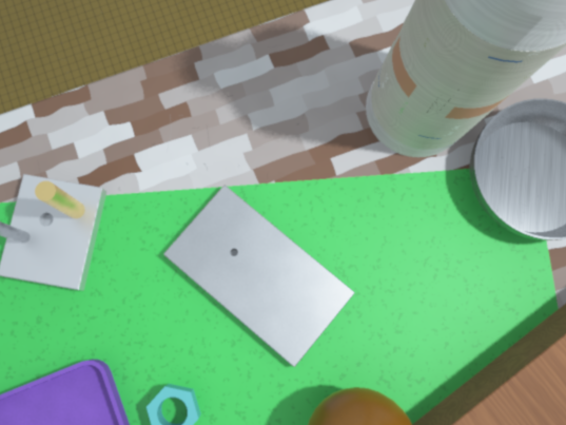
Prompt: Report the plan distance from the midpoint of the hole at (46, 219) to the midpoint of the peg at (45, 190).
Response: 2 cm

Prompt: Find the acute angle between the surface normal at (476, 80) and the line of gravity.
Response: 90 degrees

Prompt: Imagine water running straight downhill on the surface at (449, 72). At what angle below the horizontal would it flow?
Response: 90 degrees

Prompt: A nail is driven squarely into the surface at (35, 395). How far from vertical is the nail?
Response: 0 degrees

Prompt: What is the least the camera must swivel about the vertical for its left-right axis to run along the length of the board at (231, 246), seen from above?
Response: 40 degrees

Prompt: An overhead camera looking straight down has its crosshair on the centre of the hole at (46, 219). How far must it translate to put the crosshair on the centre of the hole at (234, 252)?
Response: 11 cm

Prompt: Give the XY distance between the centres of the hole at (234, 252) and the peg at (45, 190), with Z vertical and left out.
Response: 10 cm

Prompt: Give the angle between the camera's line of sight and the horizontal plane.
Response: 77 degrees

